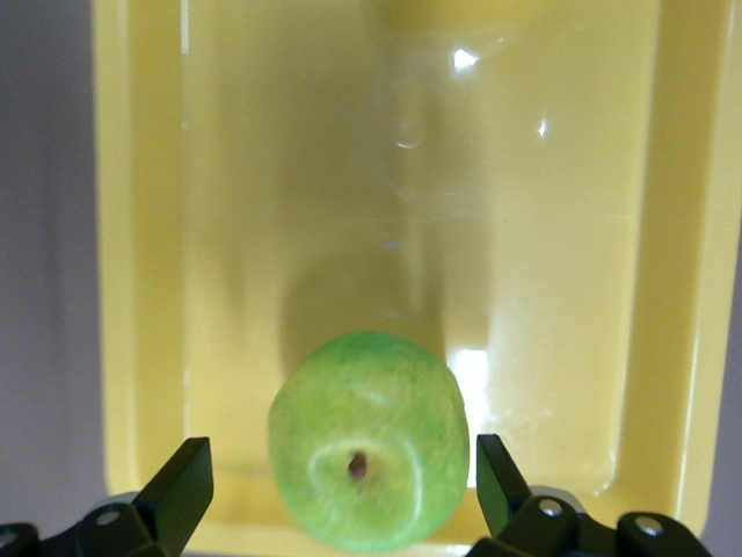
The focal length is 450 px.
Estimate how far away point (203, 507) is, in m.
0.141
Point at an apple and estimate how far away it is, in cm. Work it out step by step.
Position in the image: (369, 432)
Opposite edges: (269, 441), (467, 441)
Size in the image = 467 - 269 = 198 px
Real size ≈ 6.9 cm
Depth = focal length · real size / size in the image = 450 · 6.9 / 198 = 15.7 cm
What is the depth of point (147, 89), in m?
0.197
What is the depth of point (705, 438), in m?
0.182
